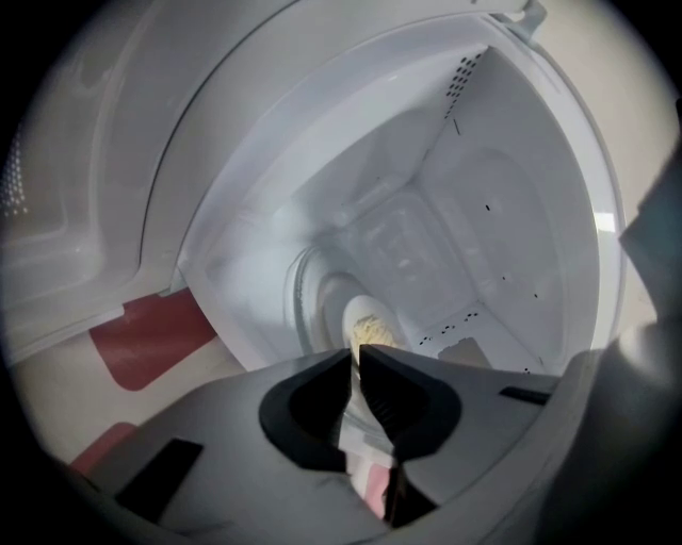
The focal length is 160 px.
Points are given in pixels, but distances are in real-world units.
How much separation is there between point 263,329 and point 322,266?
0.107m

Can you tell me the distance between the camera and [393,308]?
32.3 centimetres

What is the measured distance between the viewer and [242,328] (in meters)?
0.077

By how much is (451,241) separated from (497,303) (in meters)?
0.135

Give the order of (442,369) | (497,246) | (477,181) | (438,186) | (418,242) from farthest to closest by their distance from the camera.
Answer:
(418,242), (438,186), (497,246), (477,181), (442,369)

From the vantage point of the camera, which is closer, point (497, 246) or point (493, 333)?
point (497, 246)

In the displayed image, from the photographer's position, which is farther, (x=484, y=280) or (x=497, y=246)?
(x=484, y=280)

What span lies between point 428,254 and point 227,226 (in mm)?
299

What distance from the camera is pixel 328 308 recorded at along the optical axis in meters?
0.155

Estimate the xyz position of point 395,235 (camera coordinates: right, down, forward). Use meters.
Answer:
(0.084, -0.059, 0.287)

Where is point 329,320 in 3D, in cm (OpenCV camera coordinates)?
(-1.9, 5.0, 14.4)

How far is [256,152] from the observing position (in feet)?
0.139

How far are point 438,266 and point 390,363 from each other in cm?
25.9

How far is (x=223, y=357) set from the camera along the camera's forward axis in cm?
8.7

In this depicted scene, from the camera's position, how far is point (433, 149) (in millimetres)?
130

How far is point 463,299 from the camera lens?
28.4 cm

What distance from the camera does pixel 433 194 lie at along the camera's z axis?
223mm
